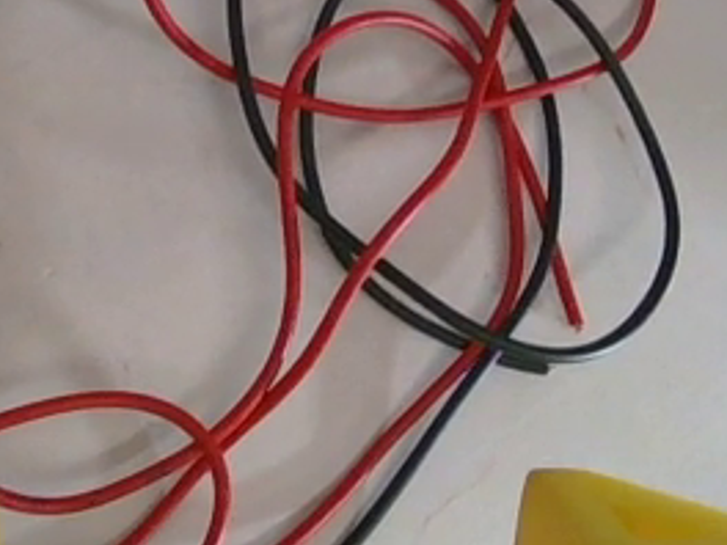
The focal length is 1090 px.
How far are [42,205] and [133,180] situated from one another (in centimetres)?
2.0

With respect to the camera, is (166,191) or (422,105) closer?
(166,191)

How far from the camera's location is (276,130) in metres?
0.239

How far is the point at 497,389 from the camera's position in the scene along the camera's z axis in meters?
0.250

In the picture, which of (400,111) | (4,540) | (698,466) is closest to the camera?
(4,540)

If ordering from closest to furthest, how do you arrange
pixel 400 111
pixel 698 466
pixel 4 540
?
1. pixel 4 540
2. pixel 400 111
3. pixel 698 466

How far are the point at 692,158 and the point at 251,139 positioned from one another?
0.112 metres

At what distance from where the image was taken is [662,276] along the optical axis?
263 millimetres

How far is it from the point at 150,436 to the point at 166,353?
0.017 m

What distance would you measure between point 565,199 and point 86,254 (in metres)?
0.113

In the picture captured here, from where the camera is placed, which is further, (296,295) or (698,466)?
(698,466)

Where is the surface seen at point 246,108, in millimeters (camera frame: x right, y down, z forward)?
(-25, -36, 232)

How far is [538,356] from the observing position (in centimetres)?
25.0

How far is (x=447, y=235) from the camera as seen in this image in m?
0.250

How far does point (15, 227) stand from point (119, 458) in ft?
0.168

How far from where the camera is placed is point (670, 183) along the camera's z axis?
0.268 meters

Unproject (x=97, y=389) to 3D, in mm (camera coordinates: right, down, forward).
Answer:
(-54, 24, 220)

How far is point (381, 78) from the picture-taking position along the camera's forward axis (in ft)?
0.816

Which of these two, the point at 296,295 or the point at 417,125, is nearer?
the point at 296,295

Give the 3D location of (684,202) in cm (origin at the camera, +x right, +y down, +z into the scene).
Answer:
(7.7, -1.8, 27.2)

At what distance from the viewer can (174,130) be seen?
0.757 feet

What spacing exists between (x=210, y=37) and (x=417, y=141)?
0.053 meters

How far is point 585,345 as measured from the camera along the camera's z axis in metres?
0.256
